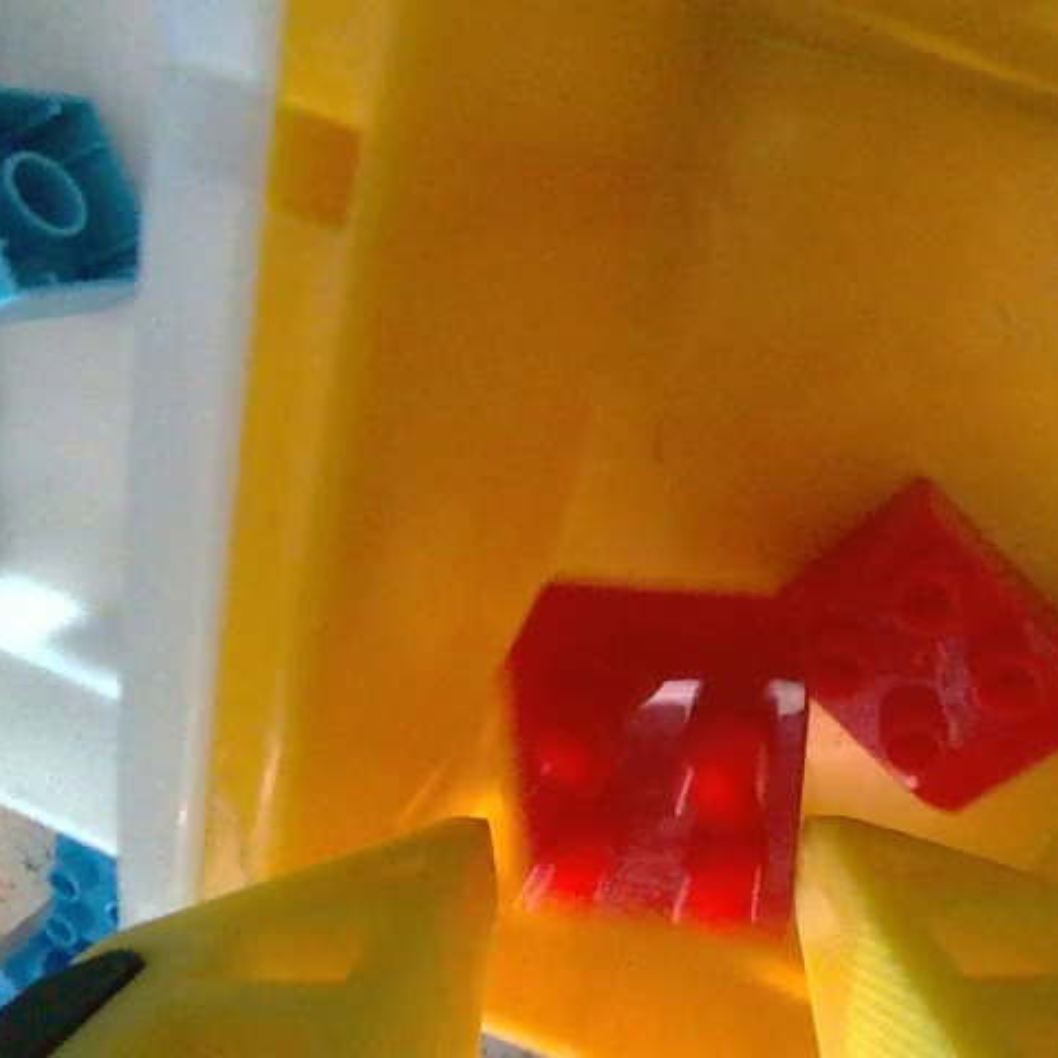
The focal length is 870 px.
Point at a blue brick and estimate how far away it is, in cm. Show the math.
Position in the image: (27, 199)
Endpoints: (30, 93), (30, 318)
Size in pixels = 318 - 93 = 225 px
Real size: about 3.5 cm
Distance from the camera = focal length * real size / size in pixels = 870 * 3.5 / 225 = 13.5 cm
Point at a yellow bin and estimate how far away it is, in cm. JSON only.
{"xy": [640, 285], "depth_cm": 13.2}
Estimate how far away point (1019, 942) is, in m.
0.070
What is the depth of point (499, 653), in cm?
14.4
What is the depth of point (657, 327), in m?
0.134
